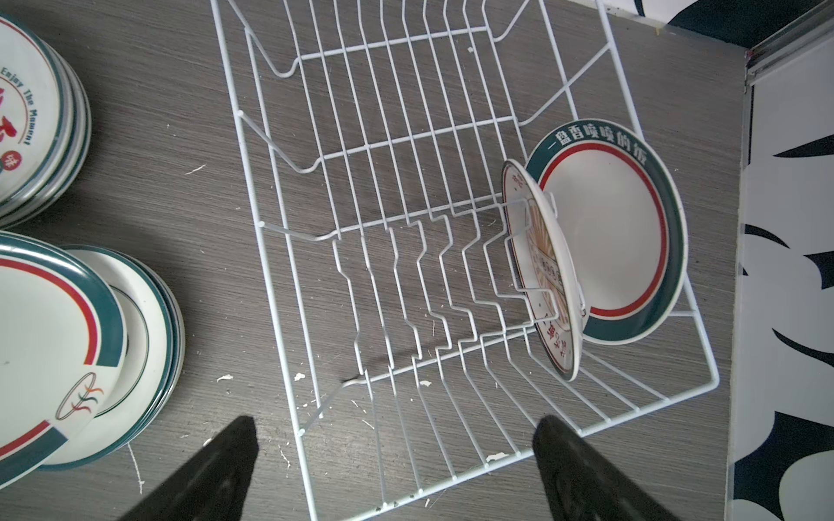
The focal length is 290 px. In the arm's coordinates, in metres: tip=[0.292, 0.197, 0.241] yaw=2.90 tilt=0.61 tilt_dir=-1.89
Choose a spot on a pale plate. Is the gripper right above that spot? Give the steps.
Pale plate: at (62, 321)
Where the gripper would land: (392, 352)
Error right in the image ~ -0.283 m
Error up in the image ~ 0.025 m
Image right, in the arm's axes = (cos(yaw), sin(yaw)) = (cos(2.90), sin(2.90)) = (-0.971, 0.239)
Image up, in the arm's axes = (-sin(yaw), cos(yaw)) = (-0.239, -0.971)
Move = error right * image right + error up * image up = -0.283 * (-0.971, 0.239) + 0.025 * (-0.239, -0.971) = (0.269, -0.092) m
New position = tip + move = (0.292, 0.197) + (0.269, -0.092) = (0.561, 0.105) m
Distance to move = sqrt(0.269**2 + (-0.092)**2) = 0.284 m
Lined up (within 0.02 m)? 0.284 >= 0.02, so no
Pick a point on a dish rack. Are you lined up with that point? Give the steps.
Dish rack: at (412, 125)
Where the gripper would land: (392, 352)
Error right in the image ~ 0.022 m
Error up in the image ~ 0.239 m
Image right, in the arm's axes = (cos(yaw), sin(yaw)) = (cos(2.90), sin(2.90)) = (-0.971, 0.239)
Image up, in the arm's axes = (-sin(yaw), cos(yaw)) = (-0.239, -0.971)
Move = error right * image right + error up * image up = 0.022 * (-0.971, 0.239) + 0.239 * (-0.239, -0.971) = (-0.078, -0.227) m
New position = tip + move = (0.292, 0.197) + (-0.078, -0.227) = (0.214, -0.030) m
Distance to move = sqrt((-0.078)**2 + (-0.227)**2) = 0.240 m
Lined up (within 0.02 m)? 0.240 >= 0.02, so no
